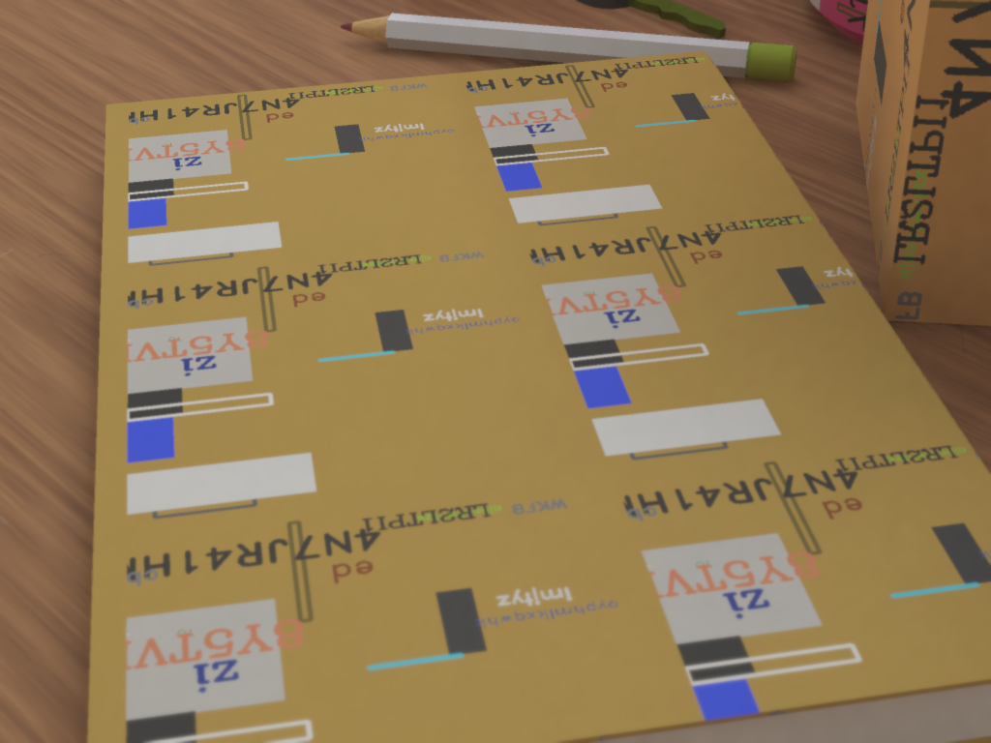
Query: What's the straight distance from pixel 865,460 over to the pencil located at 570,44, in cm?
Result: Approximately 18.5 centimeters.
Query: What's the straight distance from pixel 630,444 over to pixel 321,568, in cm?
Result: Approximately 5.6 centimeters.
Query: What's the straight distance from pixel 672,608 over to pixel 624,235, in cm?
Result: Approximately 10.5 centimeters.
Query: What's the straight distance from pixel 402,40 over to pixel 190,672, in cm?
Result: Approximately 23.6 centimeters.
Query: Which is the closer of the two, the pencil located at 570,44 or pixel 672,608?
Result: Pixel 672,608.
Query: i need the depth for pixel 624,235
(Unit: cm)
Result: Approximately 32.5 centimeters.
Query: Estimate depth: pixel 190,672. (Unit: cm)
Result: Approximately 23.0 centimeters.
